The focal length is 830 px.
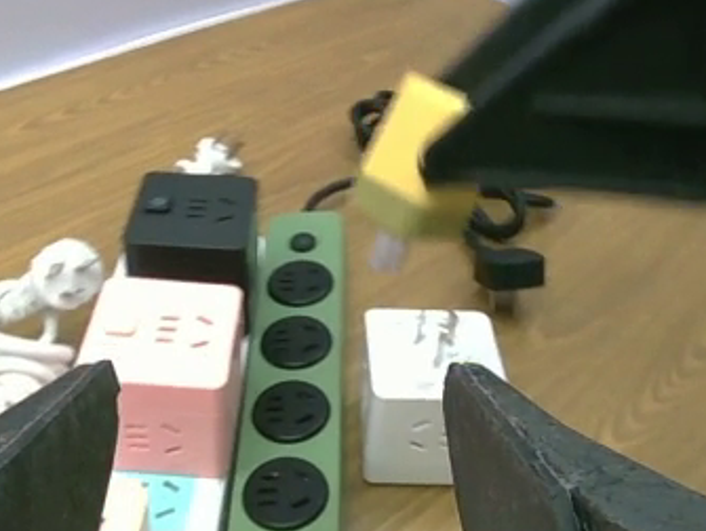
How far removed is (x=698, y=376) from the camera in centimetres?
46.2

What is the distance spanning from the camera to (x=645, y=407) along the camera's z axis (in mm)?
440

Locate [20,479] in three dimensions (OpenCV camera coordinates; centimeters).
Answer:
(-4.1, 2.6, 9.9)

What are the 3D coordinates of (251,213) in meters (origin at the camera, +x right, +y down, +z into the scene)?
(-0.049, -0.025, 0.396)

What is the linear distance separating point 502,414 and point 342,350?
0.989ft

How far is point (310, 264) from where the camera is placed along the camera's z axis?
0.457 metres

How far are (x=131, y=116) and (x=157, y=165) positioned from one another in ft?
0.235

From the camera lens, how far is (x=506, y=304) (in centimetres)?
49.2

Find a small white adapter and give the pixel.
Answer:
(428, 395)

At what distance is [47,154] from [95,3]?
180 mm

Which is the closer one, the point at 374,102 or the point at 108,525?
the point at 108,525

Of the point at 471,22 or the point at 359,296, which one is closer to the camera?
the point at 359,296

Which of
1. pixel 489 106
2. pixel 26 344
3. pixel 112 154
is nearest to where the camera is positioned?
pixel 489 106

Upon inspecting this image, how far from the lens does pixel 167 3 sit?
0.740 meters

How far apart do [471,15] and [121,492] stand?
656 millimetres

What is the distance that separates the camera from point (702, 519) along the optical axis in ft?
0.253

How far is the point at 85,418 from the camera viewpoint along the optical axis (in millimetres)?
127

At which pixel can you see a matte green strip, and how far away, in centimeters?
(289, 403), 38.0 centimeters

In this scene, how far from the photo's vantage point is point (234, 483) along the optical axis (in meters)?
0.357
